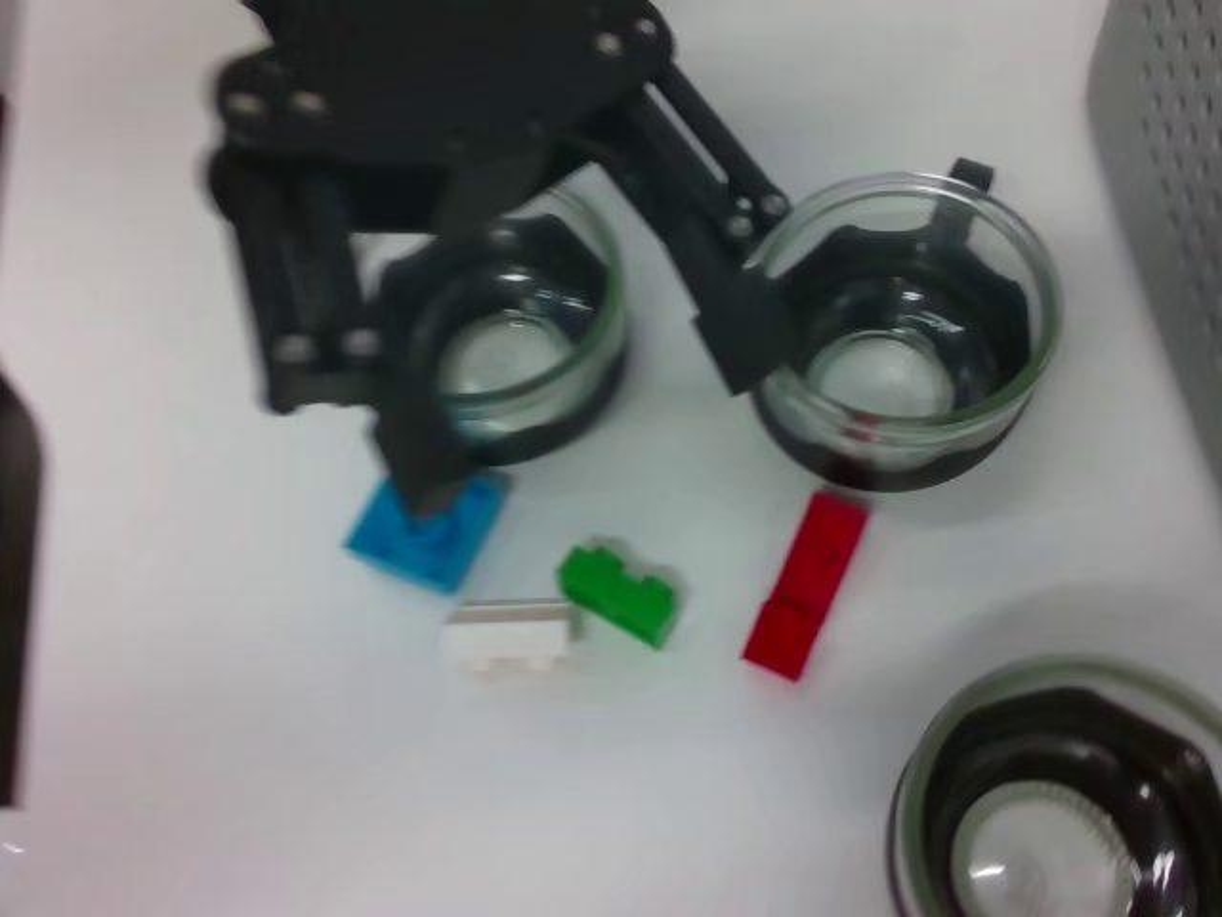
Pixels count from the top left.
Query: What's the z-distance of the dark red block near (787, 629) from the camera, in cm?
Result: 28.9 cm.
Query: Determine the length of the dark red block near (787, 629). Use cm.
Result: 4.8 cm.
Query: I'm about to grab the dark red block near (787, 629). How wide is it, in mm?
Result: 14 mm.
